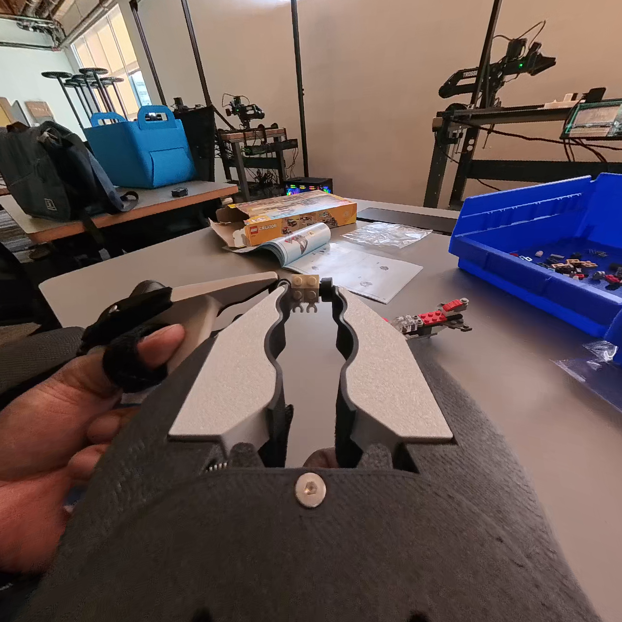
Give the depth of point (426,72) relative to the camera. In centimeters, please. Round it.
214
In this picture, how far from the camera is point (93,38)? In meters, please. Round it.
4.70
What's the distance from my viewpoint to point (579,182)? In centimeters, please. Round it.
41
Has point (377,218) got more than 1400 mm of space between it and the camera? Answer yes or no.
no
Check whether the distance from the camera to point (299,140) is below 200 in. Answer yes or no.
yes
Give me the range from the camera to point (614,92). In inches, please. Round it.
63
